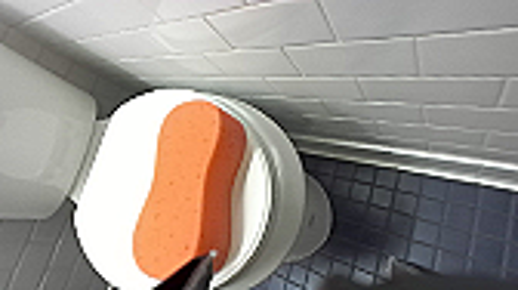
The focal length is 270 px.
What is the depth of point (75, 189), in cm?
67.1
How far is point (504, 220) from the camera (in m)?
0.54
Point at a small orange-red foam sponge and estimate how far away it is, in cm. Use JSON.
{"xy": [183, 229], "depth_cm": 31.4}
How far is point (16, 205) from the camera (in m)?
0.60
